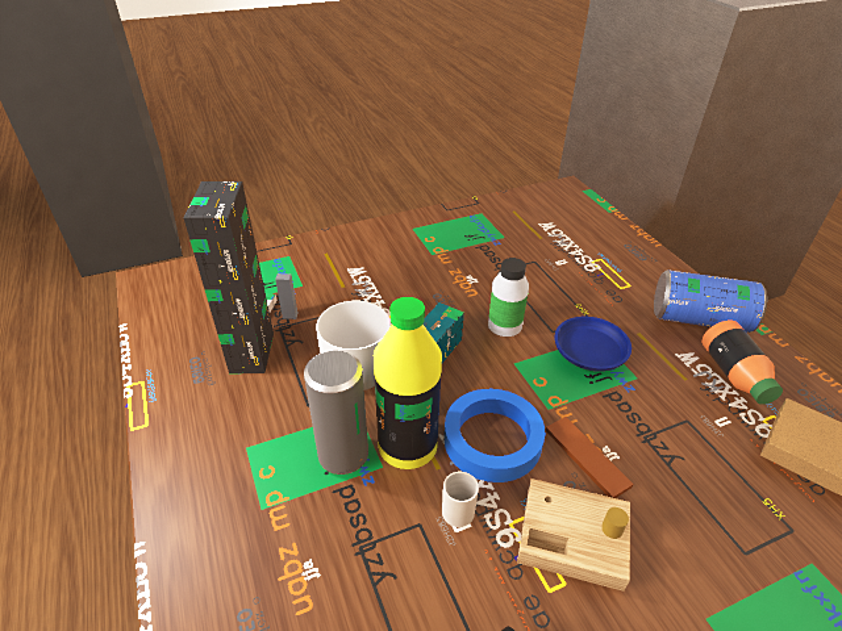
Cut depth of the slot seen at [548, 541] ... 2.0 cm
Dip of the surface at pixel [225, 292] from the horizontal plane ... 90°
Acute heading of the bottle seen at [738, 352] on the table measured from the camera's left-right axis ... 80°
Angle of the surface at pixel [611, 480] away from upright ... 90°
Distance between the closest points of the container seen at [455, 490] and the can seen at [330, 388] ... 9.3 cm
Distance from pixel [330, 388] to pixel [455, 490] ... 16.7 cm
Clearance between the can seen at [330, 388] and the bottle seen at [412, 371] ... 1.1 cm
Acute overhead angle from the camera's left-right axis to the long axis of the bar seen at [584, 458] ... 58°
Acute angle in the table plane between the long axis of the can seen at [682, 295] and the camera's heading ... 78°
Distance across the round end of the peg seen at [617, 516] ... 1.9 cm
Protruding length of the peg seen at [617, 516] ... 2.1 cm
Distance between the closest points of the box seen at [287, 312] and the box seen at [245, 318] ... 3.0 cm
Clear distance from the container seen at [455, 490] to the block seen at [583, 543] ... 4.7 cm
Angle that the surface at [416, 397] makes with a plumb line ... 0°
